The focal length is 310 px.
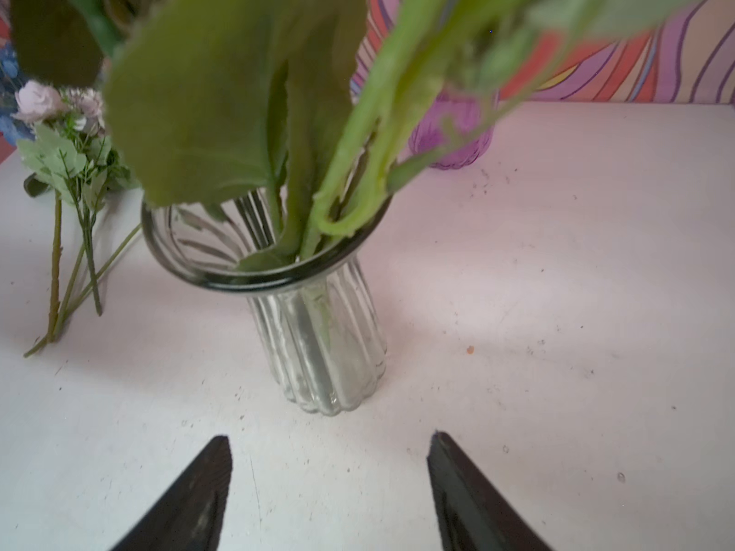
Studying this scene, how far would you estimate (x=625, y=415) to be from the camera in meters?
0.27

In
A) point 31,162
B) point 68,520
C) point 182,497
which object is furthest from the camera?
point 31,162

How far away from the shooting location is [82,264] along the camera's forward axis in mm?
358

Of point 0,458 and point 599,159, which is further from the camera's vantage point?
point 599,159

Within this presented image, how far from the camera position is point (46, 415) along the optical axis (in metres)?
0.27

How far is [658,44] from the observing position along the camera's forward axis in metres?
0.45

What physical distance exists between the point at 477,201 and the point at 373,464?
0.972 ft

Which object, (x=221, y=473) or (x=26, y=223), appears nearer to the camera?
(x=221, y=473)

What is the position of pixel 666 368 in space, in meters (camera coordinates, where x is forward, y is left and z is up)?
(0.292, -0.247, -0.072)

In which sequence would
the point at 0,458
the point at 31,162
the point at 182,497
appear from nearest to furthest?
the point at 182,497
the point at 0,458
the point at 31,162

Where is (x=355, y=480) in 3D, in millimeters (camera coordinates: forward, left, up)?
(247, 11, -154)

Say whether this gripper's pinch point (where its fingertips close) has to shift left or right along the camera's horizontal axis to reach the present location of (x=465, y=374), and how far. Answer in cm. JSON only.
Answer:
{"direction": "right", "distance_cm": 9.8}

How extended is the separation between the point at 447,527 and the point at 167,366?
0.30 meters

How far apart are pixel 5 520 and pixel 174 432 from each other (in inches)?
5.89

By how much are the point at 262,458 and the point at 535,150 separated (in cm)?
46.6

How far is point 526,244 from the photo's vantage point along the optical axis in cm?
35.9

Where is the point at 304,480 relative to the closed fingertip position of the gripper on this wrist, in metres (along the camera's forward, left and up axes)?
(0.152, 0.039, -0.106)

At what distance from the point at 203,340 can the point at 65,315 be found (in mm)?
181

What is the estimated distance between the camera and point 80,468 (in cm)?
24.6

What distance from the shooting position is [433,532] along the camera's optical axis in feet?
0.76

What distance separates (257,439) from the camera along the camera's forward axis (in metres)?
0.26

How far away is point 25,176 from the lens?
45.3 centimetres

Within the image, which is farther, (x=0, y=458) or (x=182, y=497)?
(x=0, y=458)

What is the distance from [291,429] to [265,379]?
50 millimetres

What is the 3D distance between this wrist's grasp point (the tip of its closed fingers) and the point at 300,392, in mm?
153

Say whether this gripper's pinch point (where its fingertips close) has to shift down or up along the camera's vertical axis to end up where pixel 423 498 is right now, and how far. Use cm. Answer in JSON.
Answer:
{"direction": "down", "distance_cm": 10.9}

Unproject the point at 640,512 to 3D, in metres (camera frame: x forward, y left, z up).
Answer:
(0.242, -0.188, -0.155)
